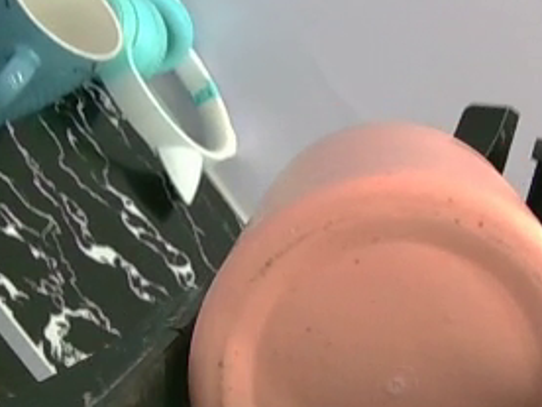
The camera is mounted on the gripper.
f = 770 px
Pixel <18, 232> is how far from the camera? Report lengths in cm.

Its depth is about 53.9 cm.

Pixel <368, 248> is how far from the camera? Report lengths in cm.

Its depth is about 10.5 cm.

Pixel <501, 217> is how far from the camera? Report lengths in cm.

Its depth is about 10.2 cm.

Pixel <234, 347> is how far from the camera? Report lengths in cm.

Its depth is about 10.9 cm.

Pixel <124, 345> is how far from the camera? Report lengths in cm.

Its depth is about 11.8 cm.

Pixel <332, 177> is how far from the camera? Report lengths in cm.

Its depth is about 11.0 cm.

